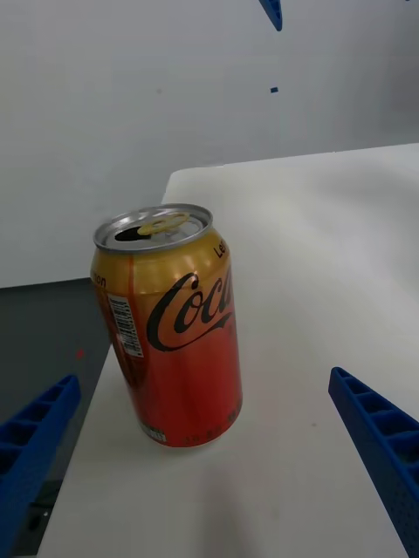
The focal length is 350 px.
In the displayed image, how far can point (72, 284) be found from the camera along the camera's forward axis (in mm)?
1845

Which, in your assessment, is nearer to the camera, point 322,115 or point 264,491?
point 264,491

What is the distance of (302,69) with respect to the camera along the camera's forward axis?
4.346 feet

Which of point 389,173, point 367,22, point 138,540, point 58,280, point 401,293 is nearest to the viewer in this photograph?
point 138,540

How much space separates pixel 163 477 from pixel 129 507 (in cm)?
2.0

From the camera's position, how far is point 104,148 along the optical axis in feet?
4.760

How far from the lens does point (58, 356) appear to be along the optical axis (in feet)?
4.563

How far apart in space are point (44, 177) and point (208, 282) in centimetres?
159.4

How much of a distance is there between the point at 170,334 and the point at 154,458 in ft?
0.265

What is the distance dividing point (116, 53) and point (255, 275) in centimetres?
131.9

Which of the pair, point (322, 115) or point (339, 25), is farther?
point (322, 115)

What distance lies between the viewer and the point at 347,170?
2.204 ft

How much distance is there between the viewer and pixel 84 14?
1.203 meters

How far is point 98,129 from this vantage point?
140.9 cm

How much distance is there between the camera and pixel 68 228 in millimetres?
1632

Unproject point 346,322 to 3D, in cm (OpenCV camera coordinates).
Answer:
(11.2, 3.2, 27.2)

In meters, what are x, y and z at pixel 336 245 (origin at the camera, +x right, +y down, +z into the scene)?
(0.150, -0.042, 0.394)

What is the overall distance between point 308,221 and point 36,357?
1.300m

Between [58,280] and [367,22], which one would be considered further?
[58,280]

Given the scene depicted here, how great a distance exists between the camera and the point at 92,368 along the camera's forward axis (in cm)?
133.9

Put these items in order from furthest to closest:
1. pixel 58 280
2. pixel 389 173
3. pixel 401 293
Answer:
pixel 58 280, pixel 389 173, pixel 401 293

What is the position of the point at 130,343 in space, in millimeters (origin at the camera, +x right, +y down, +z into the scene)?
(-33, 27, 149)

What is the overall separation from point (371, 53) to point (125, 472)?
1620 millimetres
